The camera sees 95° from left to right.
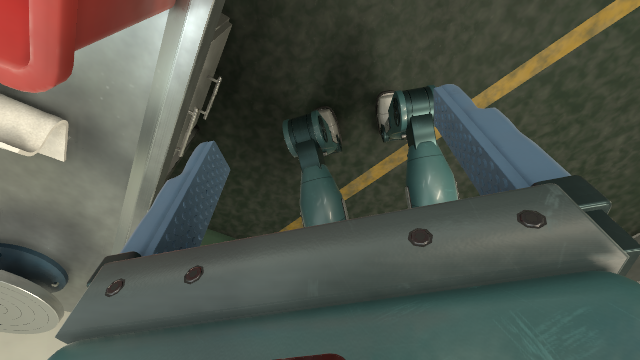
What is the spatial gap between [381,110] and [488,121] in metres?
1.071

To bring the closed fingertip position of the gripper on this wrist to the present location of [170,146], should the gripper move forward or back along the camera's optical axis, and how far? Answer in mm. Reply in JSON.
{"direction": "forward", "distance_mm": 232}

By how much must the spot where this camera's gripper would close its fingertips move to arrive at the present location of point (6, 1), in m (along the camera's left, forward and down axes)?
(0.184, 0.020, -0.080)

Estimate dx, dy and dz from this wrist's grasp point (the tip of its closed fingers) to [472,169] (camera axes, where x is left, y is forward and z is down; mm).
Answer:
(-54, -44, 21)

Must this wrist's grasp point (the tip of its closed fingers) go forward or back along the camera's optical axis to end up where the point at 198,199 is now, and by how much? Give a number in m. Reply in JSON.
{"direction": "back", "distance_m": 0.024}

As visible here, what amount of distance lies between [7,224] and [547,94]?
160.2 centimetres

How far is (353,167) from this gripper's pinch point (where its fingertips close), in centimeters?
122.4

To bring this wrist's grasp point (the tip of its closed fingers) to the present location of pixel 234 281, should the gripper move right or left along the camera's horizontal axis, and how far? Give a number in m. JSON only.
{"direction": "left", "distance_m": 0.019}

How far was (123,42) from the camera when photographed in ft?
0.991

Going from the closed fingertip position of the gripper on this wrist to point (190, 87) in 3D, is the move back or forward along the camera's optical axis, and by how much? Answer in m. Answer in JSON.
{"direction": "forward", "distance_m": 0.189}

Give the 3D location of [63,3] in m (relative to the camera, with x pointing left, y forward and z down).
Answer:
(0.110, 0.125, -0.076)

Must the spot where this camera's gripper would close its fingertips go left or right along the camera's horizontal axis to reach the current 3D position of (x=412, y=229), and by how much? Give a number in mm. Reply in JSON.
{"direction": "right", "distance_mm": 18}

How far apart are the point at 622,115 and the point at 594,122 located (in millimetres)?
102

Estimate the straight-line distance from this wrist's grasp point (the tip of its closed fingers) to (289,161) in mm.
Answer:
1201

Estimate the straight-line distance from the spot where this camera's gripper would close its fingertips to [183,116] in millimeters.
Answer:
293

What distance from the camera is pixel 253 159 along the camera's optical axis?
1.334m

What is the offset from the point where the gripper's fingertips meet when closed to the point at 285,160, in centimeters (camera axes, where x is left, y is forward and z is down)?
(15.9, 118.8, -6.5)

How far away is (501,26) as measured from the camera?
99.8cm

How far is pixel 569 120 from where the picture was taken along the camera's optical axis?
1.218 meters

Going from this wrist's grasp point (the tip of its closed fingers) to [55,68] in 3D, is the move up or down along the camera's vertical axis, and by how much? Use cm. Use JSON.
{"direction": "up", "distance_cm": 2.9}
